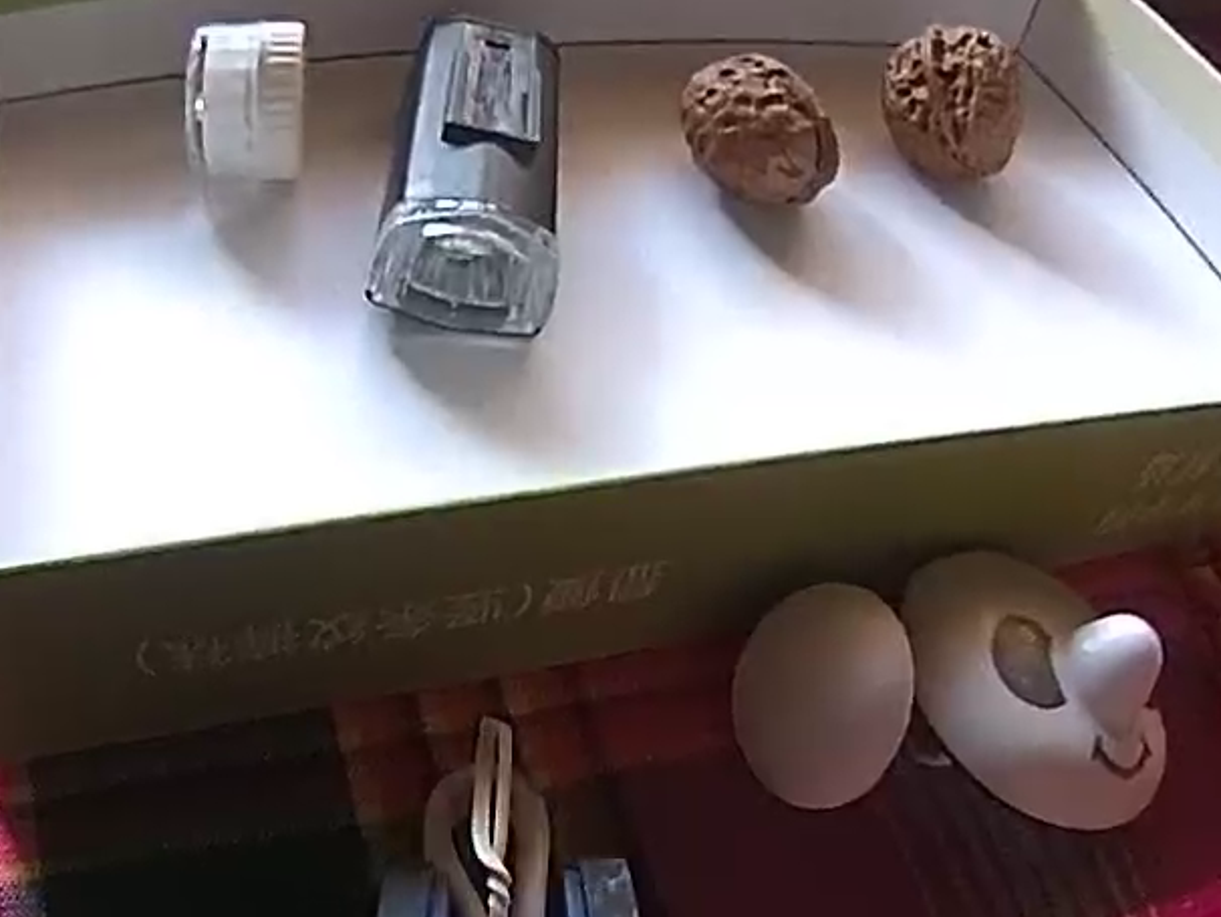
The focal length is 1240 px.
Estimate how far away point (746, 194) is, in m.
0.207
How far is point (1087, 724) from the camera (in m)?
0.132
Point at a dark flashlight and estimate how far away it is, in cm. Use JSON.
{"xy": [474, 202], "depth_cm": 17.3}
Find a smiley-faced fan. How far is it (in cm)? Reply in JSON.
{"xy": [1034, 688], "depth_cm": 13.3}
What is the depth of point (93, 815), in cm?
13.7
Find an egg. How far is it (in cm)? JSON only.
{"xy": [819, 696], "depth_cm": 13.3}
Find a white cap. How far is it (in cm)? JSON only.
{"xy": [248, 99], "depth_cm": 18.4}
